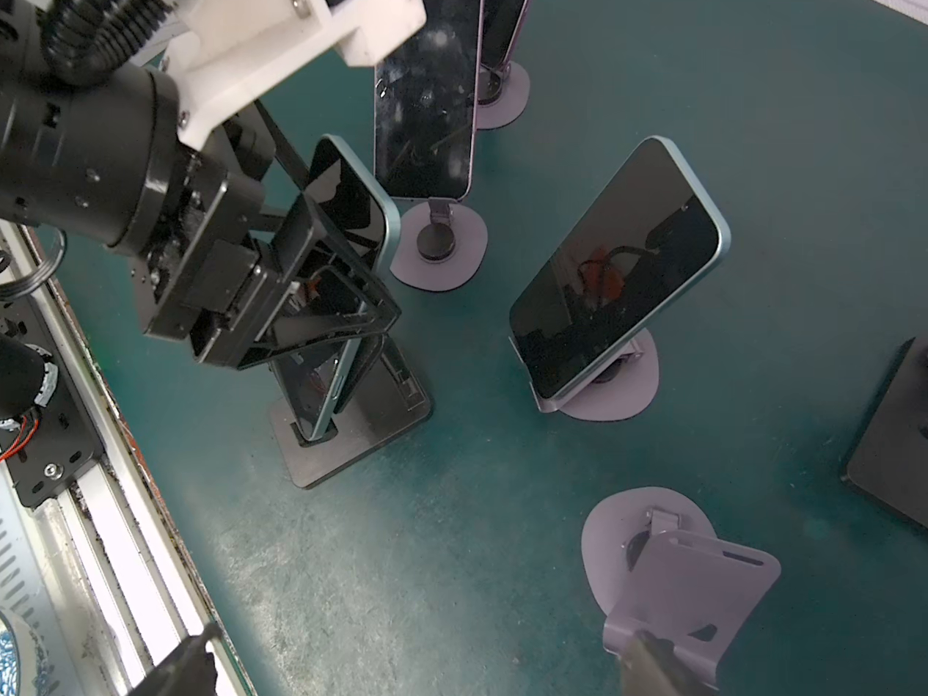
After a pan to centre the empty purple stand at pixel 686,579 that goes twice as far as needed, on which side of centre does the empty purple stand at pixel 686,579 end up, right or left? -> left
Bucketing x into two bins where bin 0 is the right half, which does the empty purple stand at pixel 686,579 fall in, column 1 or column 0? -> column 0
